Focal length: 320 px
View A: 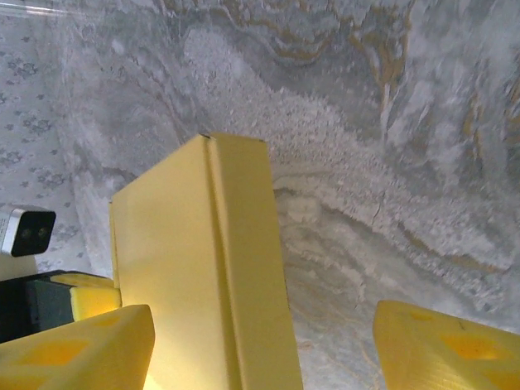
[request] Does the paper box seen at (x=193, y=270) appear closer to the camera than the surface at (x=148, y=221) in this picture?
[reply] Yes
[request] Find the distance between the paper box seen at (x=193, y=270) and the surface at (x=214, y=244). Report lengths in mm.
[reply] 26mm
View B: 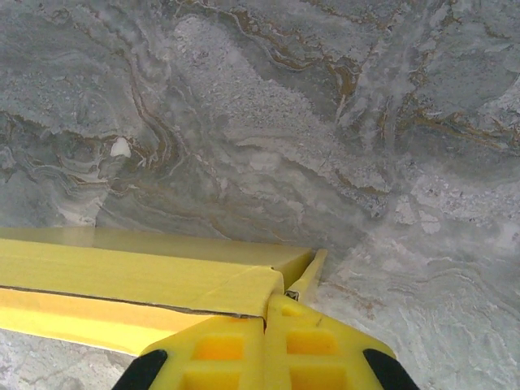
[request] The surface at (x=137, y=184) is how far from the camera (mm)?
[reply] 275mm
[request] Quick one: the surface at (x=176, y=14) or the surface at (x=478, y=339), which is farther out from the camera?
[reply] The surface at (x=176, y=14)
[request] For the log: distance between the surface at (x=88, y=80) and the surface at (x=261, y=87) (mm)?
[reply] 172mm
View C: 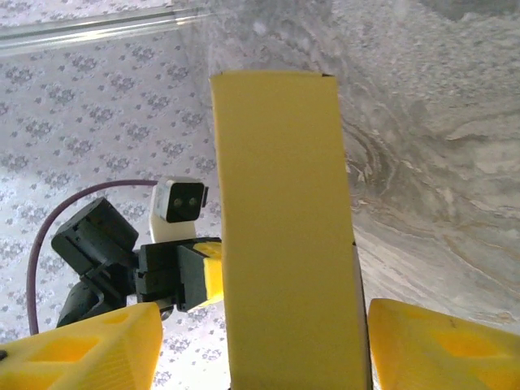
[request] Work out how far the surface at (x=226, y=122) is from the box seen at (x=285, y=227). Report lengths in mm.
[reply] 29mm
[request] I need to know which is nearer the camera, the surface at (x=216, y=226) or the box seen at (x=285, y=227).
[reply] The box seen at (x=285, y=227)
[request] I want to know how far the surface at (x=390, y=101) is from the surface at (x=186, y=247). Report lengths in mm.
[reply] 202mm
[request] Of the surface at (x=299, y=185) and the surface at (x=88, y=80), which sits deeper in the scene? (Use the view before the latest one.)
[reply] The surface at (x=88, y=80)
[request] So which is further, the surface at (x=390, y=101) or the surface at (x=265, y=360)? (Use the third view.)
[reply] The surface at (x=390, y=101)
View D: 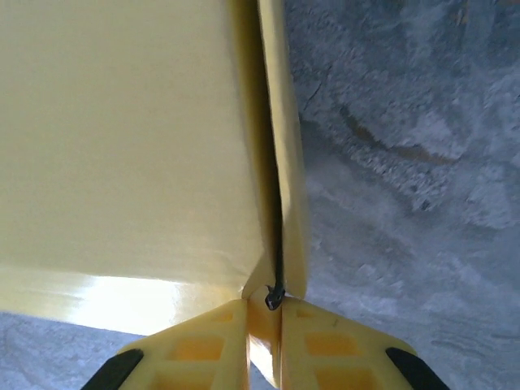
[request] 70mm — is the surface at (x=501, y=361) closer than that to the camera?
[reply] No
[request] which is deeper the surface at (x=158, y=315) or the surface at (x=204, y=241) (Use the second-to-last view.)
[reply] The surface at (x=204, y=241)
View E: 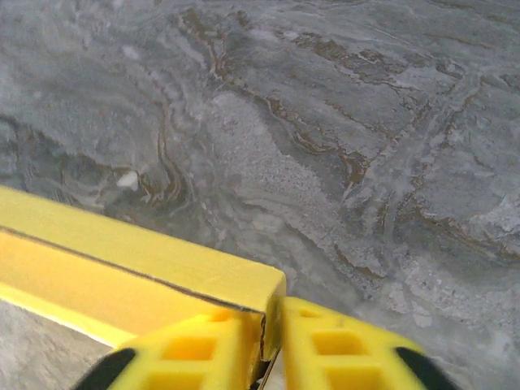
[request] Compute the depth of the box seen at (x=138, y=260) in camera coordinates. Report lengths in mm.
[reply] 95mm
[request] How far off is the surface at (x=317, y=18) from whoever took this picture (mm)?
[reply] 360mm
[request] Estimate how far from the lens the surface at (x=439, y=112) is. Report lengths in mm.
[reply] 282mm
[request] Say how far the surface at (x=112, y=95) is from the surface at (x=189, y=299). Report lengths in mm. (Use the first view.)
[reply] 304mm
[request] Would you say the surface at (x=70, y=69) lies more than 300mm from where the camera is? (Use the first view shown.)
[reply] Yes
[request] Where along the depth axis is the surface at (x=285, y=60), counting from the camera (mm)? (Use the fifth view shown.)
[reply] 334mm
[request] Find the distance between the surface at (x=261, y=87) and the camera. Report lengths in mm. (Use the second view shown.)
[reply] 253mm
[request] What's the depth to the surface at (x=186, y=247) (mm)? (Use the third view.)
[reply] 286mm
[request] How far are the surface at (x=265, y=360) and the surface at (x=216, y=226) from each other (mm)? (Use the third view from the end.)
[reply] 732mm
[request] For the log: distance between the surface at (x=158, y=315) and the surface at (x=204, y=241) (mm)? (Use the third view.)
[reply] 225mm
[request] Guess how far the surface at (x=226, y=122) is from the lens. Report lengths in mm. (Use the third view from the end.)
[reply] 76mm
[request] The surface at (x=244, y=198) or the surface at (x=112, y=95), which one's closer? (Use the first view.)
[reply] The surface at (x=244, y=198)
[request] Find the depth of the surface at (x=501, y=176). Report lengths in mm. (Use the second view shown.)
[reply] 206mm
